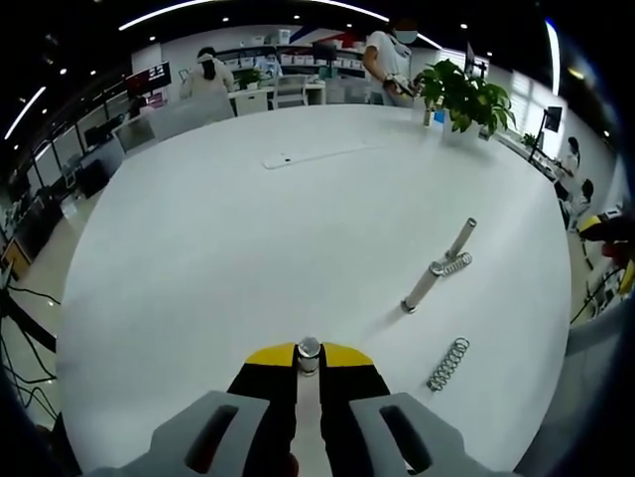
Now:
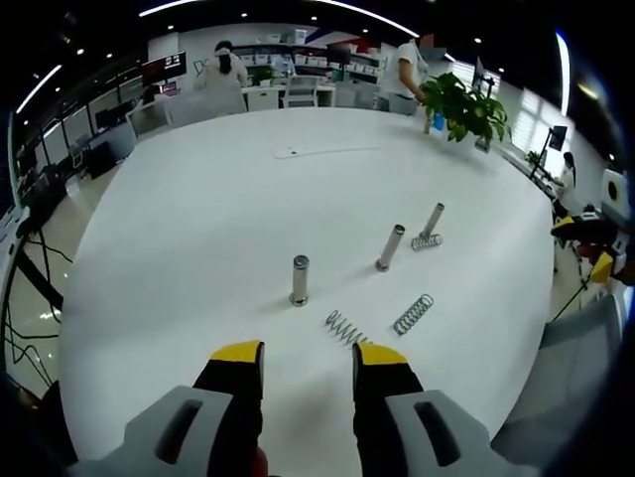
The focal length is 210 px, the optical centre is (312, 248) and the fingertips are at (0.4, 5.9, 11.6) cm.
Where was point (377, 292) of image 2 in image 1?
[407, 340]
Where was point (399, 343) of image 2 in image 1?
[432, 401]
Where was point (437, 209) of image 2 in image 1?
[467, 225]
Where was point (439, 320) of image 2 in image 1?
[474, 364]
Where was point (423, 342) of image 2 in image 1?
[458, 394]
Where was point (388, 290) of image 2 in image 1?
[419, 335]
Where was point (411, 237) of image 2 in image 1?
[437, 262]
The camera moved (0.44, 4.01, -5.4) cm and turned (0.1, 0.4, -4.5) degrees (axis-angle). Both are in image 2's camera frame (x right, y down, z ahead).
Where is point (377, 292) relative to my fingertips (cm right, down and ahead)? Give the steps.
Same point in image 1: (407, 340)
Lens distortion: too large to triangulate
Estimated depth ≈ 20.5 cm
Right of the camera ≈ 6.7 cm
Down from the camera ≈ 4.5 cm
From the fingertips = (right, down, depth) - fingertips = (6.7, 4.5, 20.5) - (0.4, 5.9, 11.6) = (6.3, -1.4, 8.9) cm
Between the fingers? no
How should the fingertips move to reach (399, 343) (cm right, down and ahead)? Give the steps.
Same point in image 1: (432, 401)
Lens distortion: too large to triangulate
Estimated depth ≈ 16.8 cm
Right of the camera ≈ 8.1 cm
Down from the camera ≈ 8.8 cm
From the fingertips = (right, down, depth) - fingertips = (8.1, 8.8, 16.8) - (0.4, 5.9, 11.6) = (7.7, 2.9, 5.2) cm
Between the fingers? no
